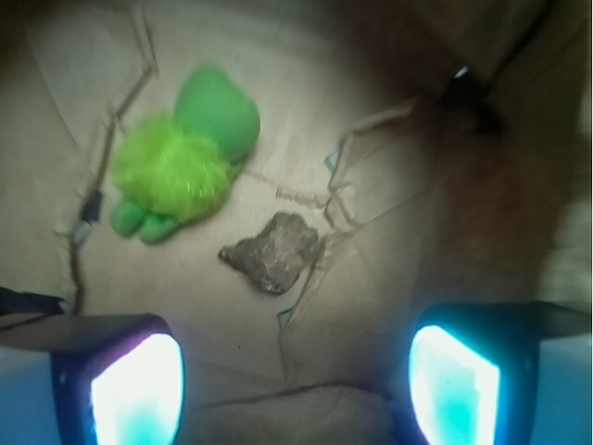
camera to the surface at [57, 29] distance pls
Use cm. Around 13.0 centimeters.
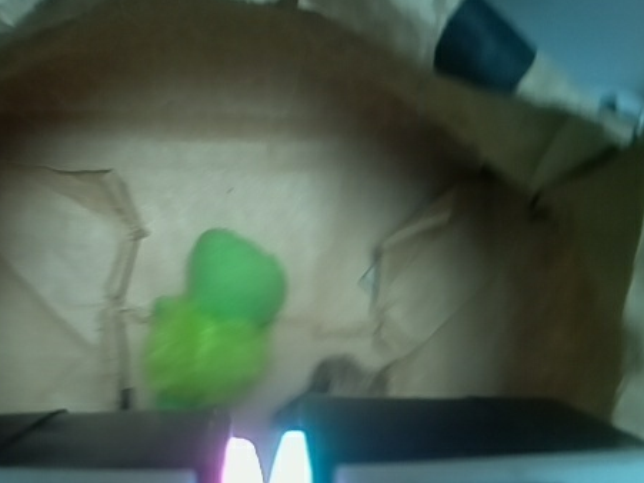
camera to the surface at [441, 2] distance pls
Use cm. Around 10.3 centimeters.
